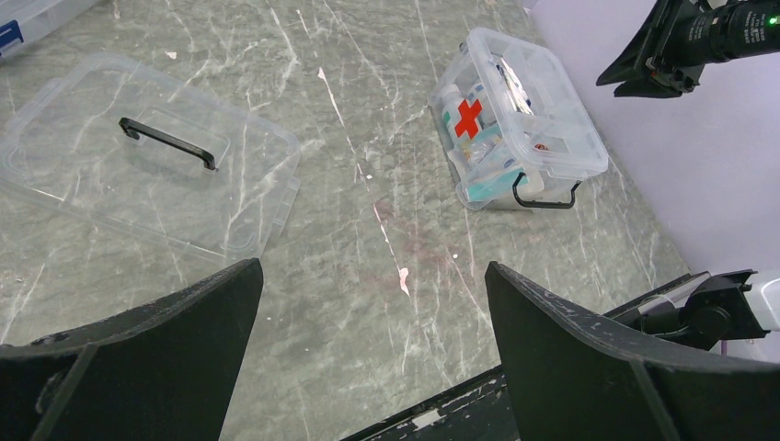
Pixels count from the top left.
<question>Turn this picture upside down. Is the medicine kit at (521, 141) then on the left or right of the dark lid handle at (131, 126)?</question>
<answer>Left</answer>
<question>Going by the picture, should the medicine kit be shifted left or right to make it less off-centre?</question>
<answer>Left</answer>
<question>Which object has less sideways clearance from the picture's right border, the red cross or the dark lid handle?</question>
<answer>The red cross</answer>
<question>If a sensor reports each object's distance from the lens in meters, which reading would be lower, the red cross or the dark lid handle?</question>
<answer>The dark lid handle</answer>
